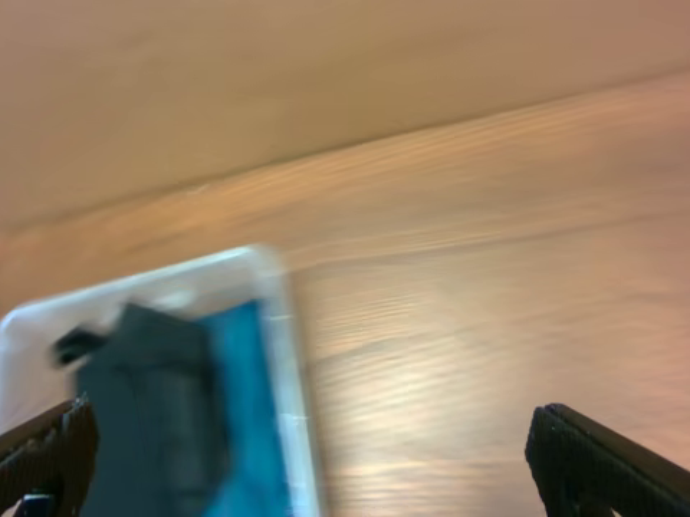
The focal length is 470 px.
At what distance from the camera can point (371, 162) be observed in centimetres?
59.0

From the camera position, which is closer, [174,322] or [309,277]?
[174,322]

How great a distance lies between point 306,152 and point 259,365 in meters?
0.30

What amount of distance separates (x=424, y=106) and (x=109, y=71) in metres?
0.35

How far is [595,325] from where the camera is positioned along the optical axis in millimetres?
475

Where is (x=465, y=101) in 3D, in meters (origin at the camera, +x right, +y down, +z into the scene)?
(0.144, -0.191, 0.574)

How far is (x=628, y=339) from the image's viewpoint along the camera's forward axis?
0.47 meters

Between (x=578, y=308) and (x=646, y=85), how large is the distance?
299mm

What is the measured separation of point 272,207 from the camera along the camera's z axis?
58.6 cm

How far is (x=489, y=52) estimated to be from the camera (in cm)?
51.5

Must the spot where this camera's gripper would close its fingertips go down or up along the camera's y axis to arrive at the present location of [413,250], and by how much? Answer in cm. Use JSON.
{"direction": "up", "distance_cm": 4.3}

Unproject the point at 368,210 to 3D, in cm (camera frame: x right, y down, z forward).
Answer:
(2.7, -5.8, 56.4)

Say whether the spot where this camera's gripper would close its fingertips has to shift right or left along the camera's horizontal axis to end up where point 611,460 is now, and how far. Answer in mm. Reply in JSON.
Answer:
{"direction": "right", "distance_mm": 47}

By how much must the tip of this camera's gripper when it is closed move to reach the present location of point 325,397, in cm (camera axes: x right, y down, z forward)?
(-1.4, 10.9, 38.9)

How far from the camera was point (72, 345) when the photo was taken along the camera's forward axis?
442 mm

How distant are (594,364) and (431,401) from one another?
15.8cm

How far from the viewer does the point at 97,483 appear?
39.3 centimetres

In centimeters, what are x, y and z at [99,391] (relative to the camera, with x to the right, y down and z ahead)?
(-22.1, 12.0, 40.5)

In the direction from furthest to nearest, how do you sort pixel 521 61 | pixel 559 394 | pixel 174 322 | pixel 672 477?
pixel 521 61 → pixel 559 394 → pixel 174 322 → pixel 672 477

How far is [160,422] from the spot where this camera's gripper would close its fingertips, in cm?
34.5

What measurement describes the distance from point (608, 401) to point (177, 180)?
1.804 ft

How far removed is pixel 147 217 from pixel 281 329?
0.33 metres

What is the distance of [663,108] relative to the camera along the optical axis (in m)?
0.56

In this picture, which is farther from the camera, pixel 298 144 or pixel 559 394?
pixel 298 144

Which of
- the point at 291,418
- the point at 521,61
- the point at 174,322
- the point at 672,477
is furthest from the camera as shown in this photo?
the point at 521,61

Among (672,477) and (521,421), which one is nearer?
(672,477)

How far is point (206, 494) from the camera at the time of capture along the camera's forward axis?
1.257 feet
